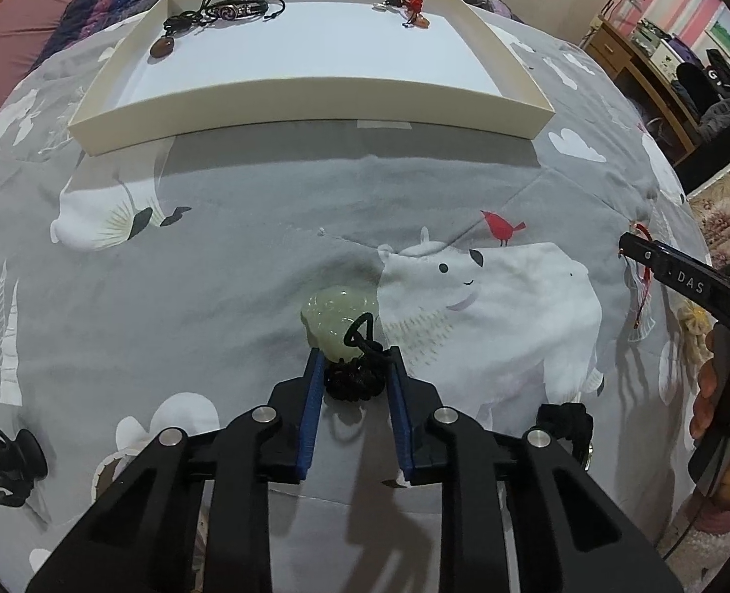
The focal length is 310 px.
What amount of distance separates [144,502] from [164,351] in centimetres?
8.6

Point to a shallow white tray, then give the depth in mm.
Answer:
(303, 97), 139 mm

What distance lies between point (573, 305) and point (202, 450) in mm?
196

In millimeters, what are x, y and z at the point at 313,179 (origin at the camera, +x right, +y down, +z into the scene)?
(-26, -60, 149)

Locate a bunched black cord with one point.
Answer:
(353, 383)

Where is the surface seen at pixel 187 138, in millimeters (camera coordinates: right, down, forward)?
(-105, -93, 144)

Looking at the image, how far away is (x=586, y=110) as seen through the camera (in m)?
0.232

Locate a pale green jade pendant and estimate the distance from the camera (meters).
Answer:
(331, 313), 0.131 meters

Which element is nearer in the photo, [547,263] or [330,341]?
[330,341]

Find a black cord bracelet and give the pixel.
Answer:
(223, 13)

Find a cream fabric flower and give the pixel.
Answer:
[693, 318]

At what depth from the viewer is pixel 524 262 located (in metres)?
0.159

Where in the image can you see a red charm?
(412, 7)

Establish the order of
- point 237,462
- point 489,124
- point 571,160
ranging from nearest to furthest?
point 237,462 → point 489,124 → point 571,160

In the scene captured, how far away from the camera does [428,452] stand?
6.7 centimetres

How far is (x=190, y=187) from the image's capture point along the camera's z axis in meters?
0.137

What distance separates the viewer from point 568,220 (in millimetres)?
176

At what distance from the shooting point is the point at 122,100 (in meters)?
0.144

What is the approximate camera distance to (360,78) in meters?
0.132

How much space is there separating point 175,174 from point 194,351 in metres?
0.097

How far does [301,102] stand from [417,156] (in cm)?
7.3

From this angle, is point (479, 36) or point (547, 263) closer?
point (547, 263)

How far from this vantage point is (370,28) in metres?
0.202
